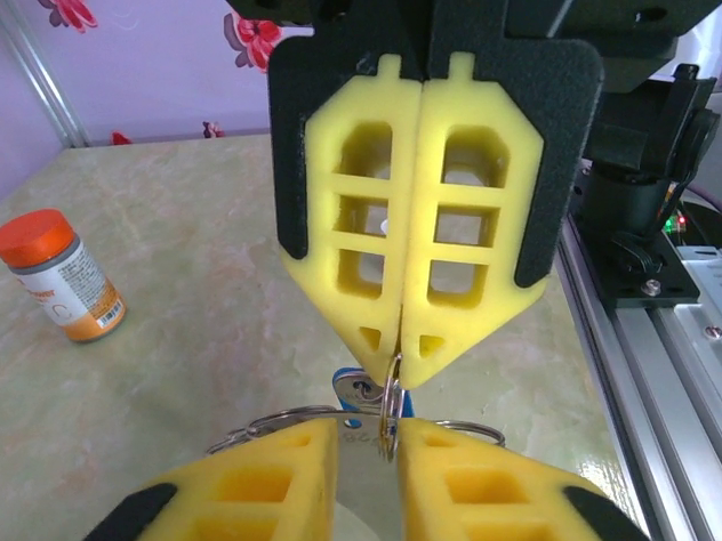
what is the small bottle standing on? It's standing on the marble-patterned tabletop.
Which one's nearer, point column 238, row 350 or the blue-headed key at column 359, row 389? The blue-headed key at column 359, row 389.
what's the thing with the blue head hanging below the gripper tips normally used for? It's a key, normally used to open or close a lock.
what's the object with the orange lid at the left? a small plastic bottle
